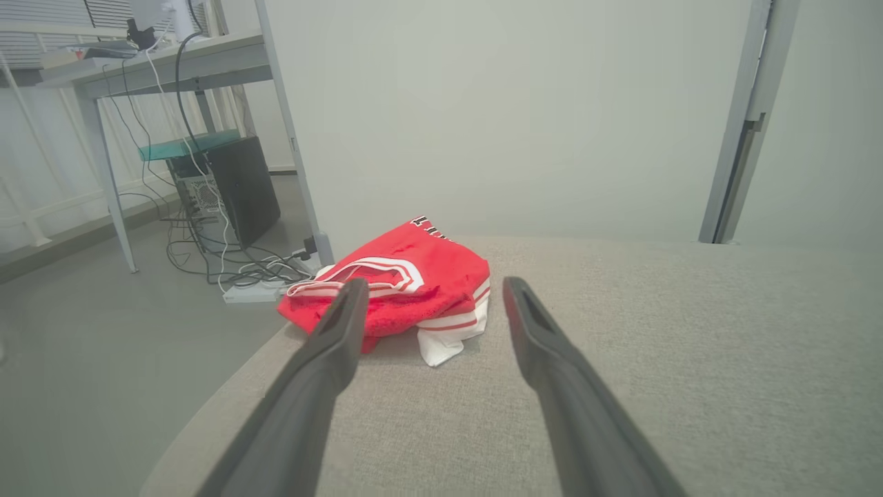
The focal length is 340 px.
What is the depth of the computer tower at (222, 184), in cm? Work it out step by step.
Actual span ≈ 43.2 cm
Endpoints: (212, 148), (242, 247)
Span in pixels = √((242 − 212)² + (247 − 148)²) = 103 px
Depth = focal length × actual span / span in pixels = 340 × 43.2 / 103 = 142.6 cm
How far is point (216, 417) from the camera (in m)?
0.27
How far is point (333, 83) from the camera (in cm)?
79.1
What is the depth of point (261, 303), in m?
1.20
